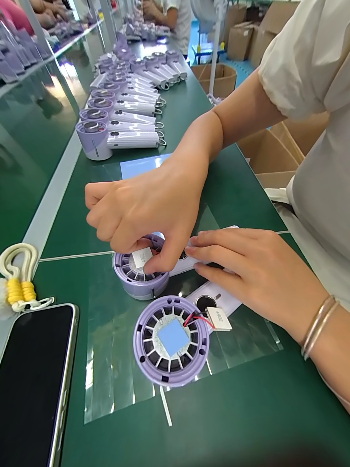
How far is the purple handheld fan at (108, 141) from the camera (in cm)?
36.1
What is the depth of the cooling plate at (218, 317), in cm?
15.0
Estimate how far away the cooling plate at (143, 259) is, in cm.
17.0
